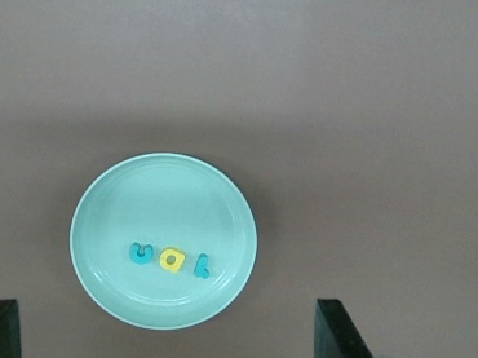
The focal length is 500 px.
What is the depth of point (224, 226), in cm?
55.0
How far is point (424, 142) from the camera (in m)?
0.548
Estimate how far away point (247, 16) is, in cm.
52.3
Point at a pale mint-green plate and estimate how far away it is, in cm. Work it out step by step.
Pixel: (163, 231)
Edge pixels: (70, 241), (256, 241)
Apparent size = 256 − 70 = 186 px
Real size ≈ 19.8 cm
Depth = focal length × real size / apparent size = 500 × 19.8 / 186 = 53.2 cm
